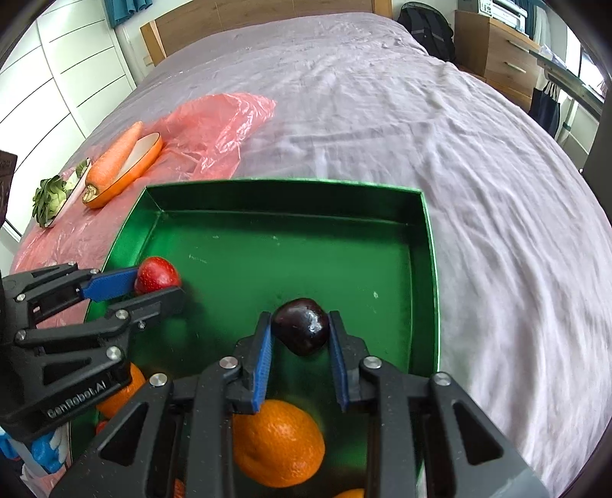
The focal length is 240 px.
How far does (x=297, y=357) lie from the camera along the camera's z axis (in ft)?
0.394

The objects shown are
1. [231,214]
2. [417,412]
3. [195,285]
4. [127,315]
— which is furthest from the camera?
[231,214]

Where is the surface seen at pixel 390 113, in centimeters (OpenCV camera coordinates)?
(11.4, -17.9, 23.9)

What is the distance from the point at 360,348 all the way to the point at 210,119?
26.5cm

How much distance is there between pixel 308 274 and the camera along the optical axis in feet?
0.474

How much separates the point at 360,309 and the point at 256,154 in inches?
6.94

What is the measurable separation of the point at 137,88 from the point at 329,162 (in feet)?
4.533

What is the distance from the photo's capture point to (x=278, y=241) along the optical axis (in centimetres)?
15.9

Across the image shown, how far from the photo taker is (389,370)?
0.069m

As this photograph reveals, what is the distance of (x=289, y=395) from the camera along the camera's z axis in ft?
0.360

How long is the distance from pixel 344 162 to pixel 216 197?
114 mm

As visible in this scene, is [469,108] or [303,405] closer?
[303,405]

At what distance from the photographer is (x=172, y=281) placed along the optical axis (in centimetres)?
13.2

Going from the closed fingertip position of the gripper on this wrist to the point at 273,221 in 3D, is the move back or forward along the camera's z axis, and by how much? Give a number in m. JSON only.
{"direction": "forward", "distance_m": 0.039}

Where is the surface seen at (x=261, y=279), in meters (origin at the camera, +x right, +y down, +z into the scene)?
(-0.024, 0.014, 0.147)

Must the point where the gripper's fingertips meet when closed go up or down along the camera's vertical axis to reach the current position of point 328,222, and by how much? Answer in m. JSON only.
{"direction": "up", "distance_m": 0.060}

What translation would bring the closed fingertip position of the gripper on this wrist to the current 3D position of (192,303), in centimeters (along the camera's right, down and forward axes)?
(-7.3, -0.5, 1.5)

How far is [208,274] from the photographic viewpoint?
0.154m

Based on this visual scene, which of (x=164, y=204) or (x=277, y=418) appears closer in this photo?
(x=277, y=418)

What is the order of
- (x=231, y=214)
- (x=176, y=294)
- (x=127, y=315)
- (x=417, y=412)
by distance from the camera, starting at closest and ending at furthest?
(x=417, y=412) < (x=127, y=315) < (x=176, y=294) < (x=231, y=214)

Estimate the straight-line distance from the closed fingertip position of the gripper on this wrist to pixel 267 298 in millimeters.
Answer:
25

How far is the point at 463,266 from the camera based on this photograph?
0.418 feet

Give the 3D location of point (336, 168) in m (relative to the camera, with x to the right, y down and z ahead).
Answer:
(0.033, -0.076, 0.193)

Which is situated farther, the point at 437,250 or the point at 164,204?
the point at 164,204

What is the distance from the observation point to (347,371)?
72 mm

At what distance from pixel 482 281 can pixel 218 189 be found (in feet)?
0.639

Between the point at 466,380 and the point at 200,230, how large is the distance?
0.688 feet
